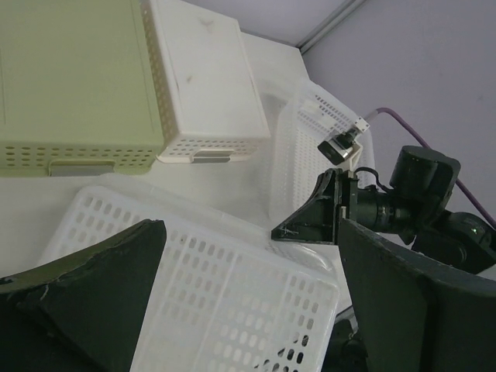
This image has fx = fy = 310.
[request] Is the large container located at (214, 123) on the gripper's right or left side?
[reply] left
[request] Distance the end effector must still advance to come level with the large container located at (214, 123)?
[reply] 31.5 centimeters
